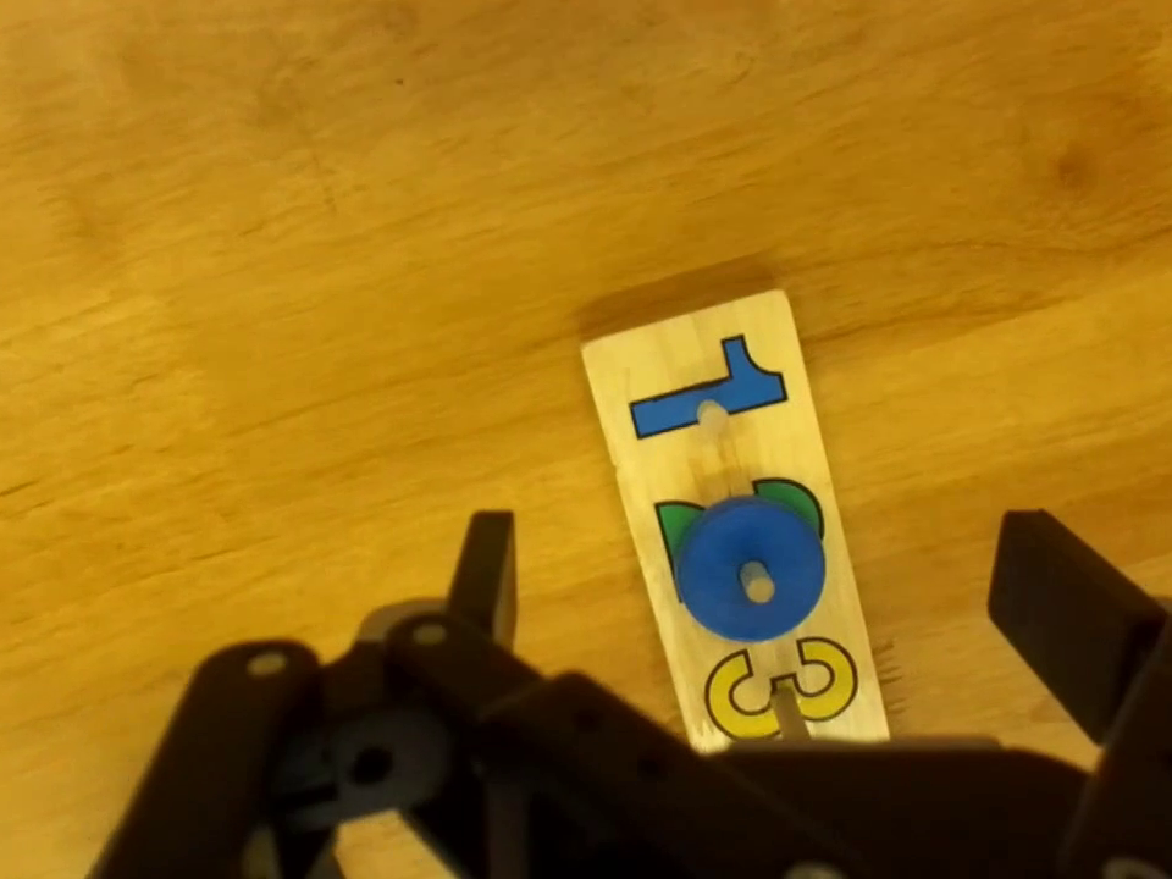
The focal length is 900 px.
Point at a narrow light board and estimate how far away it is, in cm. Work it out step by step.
Location: (714, 355)
Edges: (682, 316), (782, 712)
Size in the image = √((782 - 682)² + (712 - 316)²) = 408 px
Real size ≈ 10.9 cm
Distance = focal length · real size / size in the image = 900 · 10.9 / 408 = 24.0 cm
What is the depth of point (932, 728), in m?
0.25
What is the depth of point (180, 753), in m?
0.09
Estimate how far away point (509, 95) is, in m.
0.22
